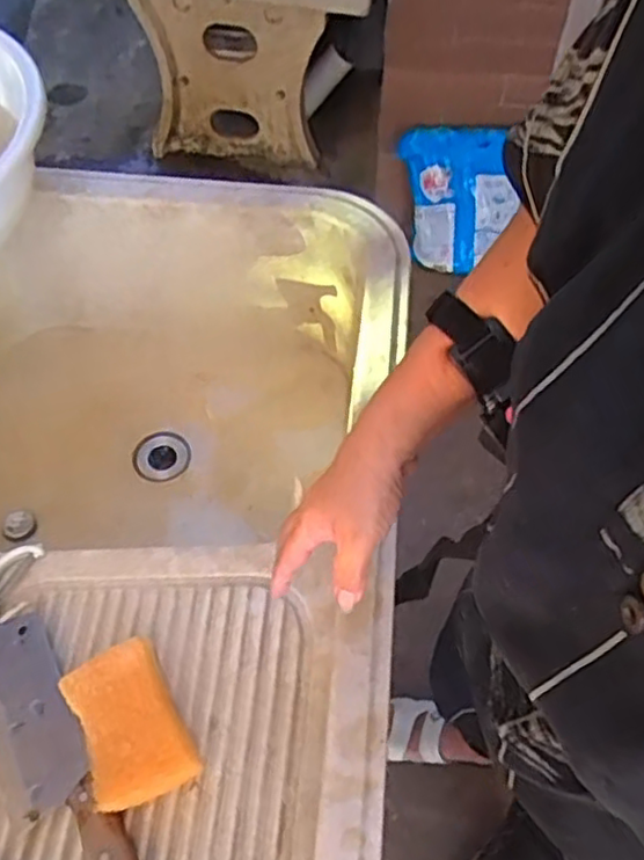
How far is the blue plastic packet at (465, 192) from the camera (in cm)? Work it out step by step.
Endpoints: (458, 127), (458, 276)
True span ≈ 32.0 cm
Span in the image = 276 - 127 = 149 px
Focal length ≈ 760 px
Depth = focal length · true span / span in the image = 760 · 32.0 / 149 = 163.2 cm
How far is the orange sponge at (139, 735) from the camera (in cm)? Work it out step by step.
Endpoints: (93, 657), (156, 799)
True span ≈ 11.7 cm
Span in the image = √((156 - 93)² + (799 - 657)²) = 155 px
Depth = focal length · true span / span in the image = 760 · 11.7 / 155 = 57.4 cm
